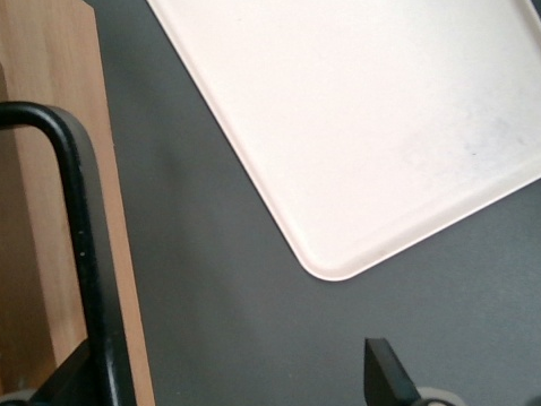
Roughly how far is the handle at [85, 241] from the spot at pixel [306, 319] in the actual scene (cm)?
32.0 centimeters.
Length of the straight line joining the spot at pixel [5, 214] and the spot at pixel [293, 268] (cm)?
29.1 centimeters.
